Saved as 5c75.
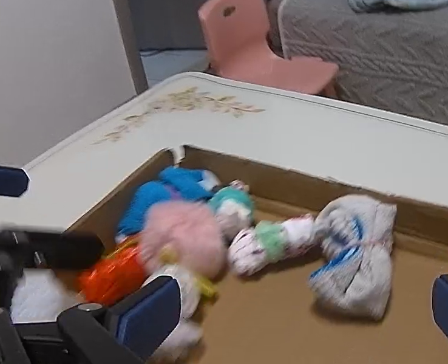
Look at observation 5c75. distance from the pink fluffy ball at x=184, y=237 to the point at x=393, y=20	98.4 cm
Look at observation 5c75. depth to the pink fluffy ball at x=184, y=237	32.2 cm
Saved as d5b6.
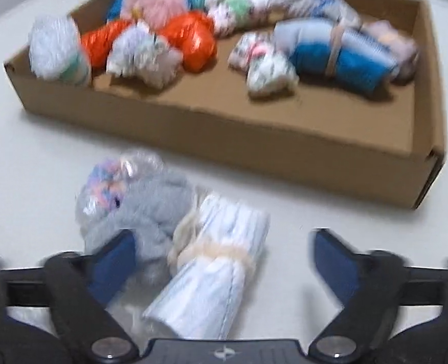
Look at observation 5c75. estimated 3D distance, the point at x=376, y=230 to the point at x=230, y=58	100.1 cm
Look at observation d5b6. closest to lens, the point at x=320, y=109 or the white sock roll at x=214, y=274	The white sock roll at x=214, y=274
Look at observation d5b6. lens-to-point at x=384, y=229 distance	20.6 cm
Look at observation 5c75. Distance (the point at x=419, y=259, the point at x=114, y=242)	25.2 cm
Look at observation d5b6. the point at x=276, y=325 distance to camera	17.7 cm
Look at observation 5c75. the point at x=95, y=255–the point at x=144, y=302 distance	10.3 cm
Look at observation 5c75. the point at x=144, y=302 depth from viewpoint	11.4 cm
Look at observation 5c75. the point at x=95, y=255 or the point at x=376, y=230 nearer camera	The point at x=95, y=255
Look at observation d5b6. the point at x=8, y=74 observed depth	26.7 cm
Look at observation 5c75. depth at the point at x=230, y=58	121.5 cm
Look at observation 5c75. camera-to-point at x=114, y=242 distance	38.4 cm
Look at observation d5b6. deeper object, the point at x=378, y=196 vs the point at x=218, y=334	The point at x=378, y=196
